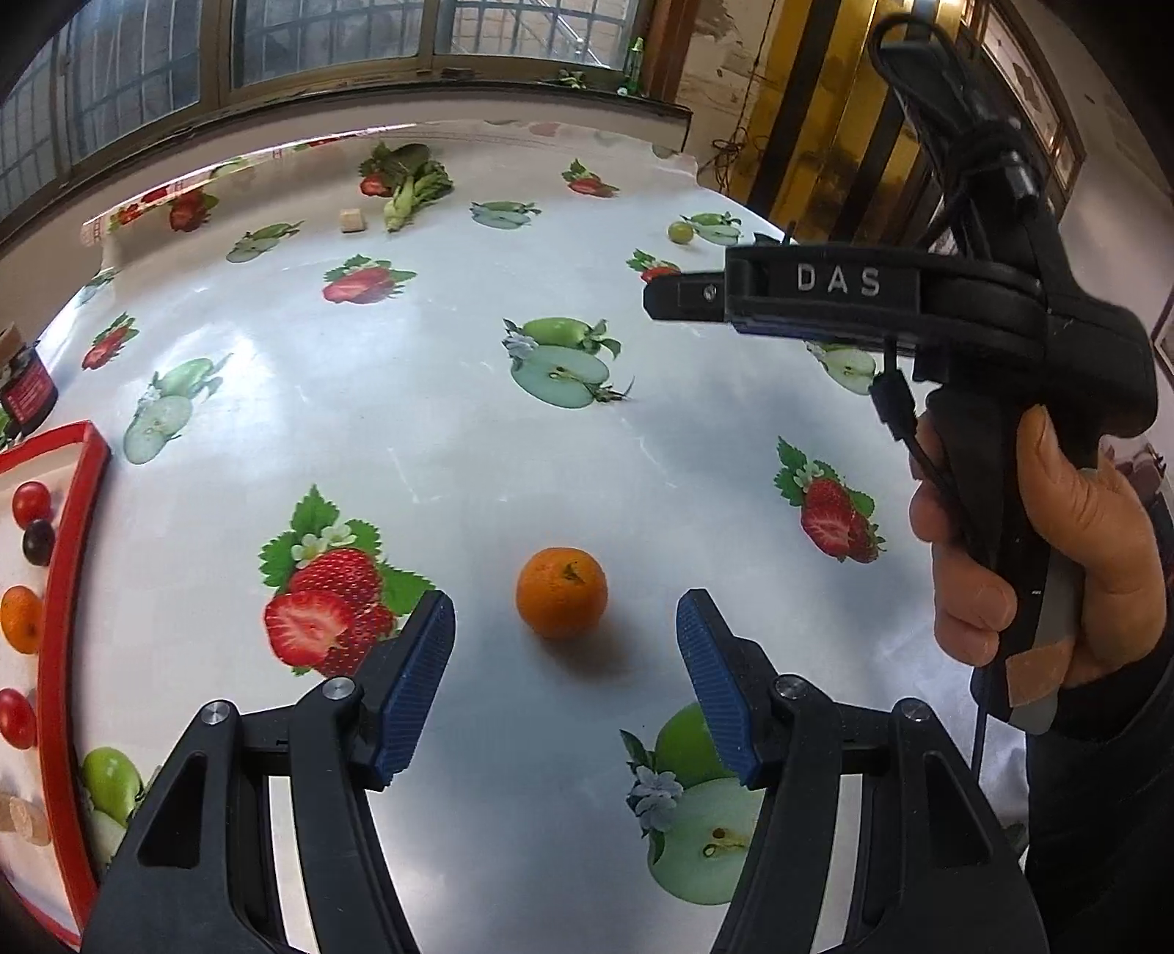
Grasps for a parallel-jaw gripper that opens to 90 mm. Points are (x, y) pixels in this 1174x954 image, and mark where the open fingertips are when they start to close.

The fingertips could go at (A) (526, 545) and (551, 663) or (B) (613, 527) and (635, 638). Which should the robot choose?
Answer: A

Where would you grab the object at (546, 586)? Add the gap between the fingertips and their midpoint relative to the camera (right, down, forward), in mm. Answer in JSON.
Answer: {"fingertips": [[493, 577], [624, 627]], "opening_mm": 56, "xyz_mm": [-2, 48, 175]}

